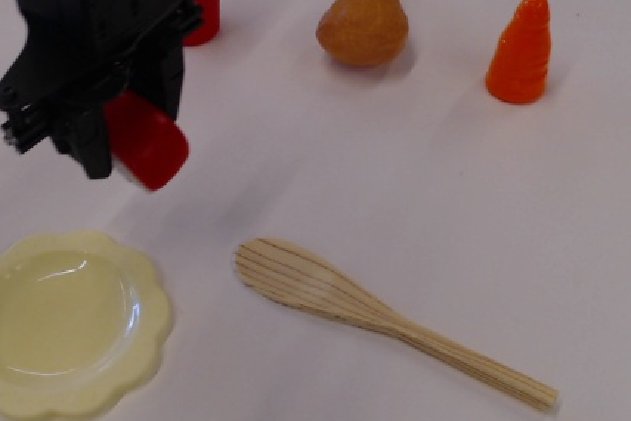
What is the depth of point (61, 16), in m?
0.33
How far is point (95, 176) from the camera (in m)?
0.38
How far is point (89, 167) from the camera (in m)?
0.37
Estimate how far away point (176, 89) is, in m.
0.39
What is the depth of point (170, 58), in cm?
36.7
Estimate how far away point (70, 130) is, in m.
0.34
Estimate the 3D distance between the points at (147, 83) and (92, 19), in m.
0.07
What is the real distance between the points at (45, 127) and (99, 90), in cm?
2.8
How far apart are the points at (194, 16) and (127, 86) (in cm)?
4.6
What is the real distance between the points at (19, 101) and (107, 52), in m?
0.04
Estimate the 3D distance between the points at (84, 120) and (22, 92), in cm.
2.8
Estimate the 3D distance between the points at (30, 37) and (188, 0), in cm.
7.0
